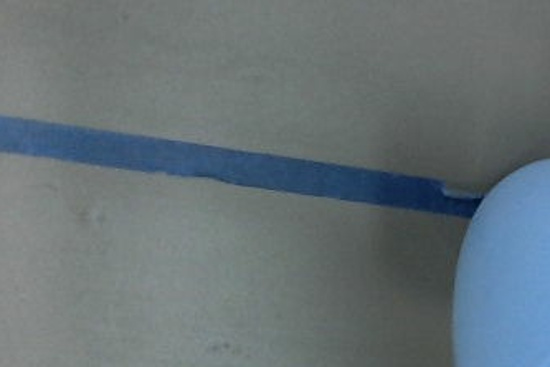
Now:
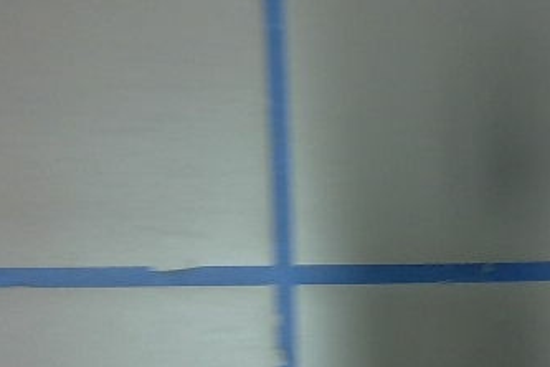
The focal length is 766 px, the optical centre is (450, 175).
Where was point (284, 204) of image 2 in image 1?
out of view
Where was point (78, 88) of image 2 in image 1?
out of view
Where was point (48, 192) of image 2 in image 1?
[286, 22]
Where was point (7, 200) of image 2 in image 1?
[207, 25]
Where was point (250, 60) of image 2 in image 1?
out of view
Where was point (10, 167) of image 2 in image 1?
out of view
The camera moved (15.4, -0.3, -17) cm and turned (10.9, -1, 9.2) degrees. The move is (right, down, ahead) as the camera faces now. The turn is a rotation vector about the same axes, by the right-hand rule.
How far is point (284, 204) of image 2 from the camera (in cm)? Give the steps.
Match in image 1: out of view, so can't triangulate
Depth by eye ≈ 38.0 cm
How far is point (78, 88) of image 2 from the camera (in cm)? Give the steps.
Match in image 1: out of view, so can't triangulate
Depth by eye ≈ 36.8 cm
